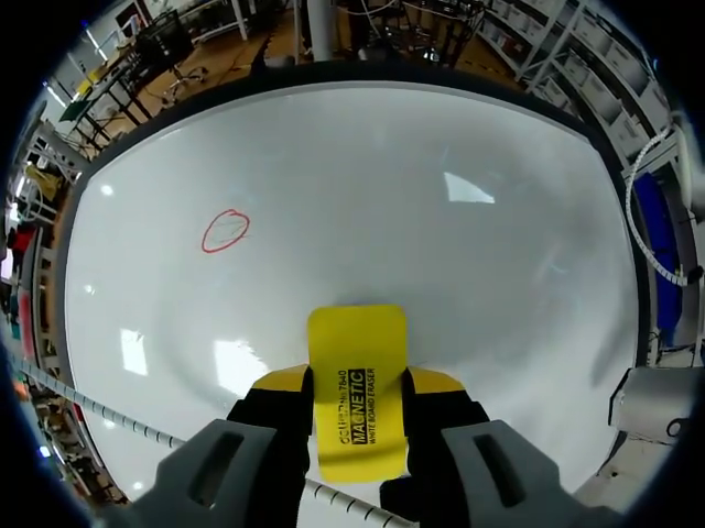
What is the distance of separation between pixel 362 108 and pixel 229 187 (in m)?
0.131

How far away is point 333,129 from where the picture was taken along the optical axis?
163 mm

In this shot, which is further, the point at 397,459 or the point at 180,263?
the point at 180,263

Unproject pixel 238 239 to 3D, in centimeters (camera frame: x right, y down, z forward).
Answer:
(-8.3, -2.1, 14.5)

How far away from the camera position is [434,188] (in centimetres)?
15.5

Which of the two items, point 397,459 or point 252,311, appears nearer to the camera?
point 397,459

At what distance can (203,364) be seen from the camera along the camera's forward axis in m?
0.129

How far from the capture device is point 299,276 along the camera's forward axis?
0.466ft

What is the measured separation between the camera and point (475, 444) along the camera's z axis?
45 mm

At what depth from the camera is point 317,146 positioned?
160 millimetres

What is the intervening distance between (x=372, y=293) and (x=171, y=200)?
19.2cm

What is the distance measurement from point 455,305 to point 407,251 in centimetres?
4.8

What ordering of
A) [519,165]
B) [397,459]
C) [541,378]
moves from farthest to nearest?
[519,165]
[541,378]
[397,459]

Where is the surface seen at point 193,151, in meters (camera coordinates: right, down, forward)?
(-0.159, -0.114, 0.161)

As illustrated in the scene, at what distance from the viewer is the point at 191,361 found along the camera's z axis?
129 millimetres

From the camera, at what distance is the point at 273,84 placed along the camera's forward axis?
0.178 m

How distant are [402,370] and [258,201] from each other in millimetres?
142

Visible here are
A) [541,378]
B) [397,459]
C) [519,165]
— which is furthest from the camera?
[519,165]

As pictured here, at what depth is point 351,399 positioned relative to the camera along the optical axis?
0.096 meters

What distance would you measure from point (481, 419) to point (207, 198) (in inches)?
8.45

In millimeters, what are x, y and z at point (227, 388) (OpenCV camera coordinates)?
(-90, 83, 127)

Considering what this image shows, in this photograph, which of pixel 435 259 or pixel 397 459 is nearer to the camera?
pixel 397 459
